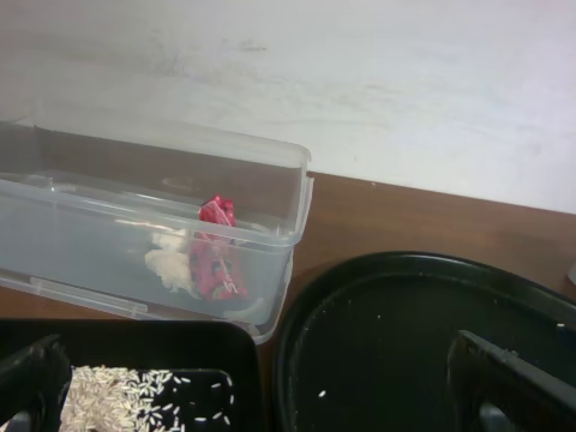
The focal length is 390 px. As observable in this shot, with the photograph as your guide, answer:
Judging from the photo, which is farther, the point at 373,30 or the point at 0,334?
the point at 373,30

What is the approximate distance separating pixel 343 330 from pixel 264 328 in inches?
2.87

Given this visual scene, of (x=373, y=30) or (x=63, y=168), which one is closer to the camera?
(x=63, y=168)

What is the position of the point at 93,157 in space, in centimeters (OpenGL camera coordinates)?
(-23.7, 7.1, -45.7)

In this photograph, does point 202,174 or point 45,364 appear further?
point 202,174

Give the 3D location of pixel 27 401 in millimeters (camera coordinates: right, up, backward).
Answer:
(-53, -38, -75)

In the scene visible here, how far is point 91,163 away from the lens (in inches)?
18.13

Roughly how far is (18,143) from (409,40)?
0.509 metres

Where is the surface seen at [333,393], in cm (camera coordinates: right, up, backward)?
(3.2, -13.0, -28.7)

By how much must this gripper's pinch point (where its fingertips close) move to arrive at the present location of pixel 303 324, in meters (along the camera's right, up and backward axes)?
(0.020, -0.058, -0.237)

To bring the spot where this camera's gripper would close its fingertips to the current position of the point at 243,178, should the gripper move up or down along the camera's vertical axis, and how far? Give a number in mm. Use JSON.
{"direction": "up", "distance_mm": 77}

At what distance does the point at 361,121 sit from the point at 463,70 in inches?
6.06

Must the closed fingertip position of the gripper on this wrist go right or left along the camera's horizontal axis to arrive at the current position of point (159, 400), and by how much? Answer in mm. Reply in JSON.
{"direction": "left", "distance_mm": 79}

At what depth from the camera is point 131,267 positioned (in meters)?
0.291

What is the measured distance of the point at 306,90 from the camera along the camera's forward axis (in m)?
0.576

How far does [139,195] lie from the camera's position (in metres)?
0.469

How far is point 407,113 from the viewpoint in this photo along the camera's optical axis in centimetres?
59.4

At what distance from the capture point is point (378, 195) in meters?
0.605

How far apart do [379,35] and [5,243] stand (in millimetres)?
507

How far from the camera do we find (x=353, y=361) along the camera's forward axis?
316mm

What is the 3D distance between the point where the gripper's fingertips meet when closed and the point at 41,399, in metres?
0.048

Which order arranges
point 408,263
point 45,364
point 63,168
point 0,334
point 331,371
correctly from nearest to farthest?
1. point 45,364
2. point 0,334
3. point 331,371
4. point 408,263
5. point 63,168

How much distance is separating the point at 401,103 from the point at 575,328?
354 mm

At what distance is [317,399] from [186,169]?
0.290 metres

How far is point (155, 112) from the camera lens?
58.9 cm

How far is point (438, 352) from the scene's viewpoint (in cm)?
34.4

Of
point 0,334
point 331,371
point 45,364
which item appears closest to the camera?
point 45,364
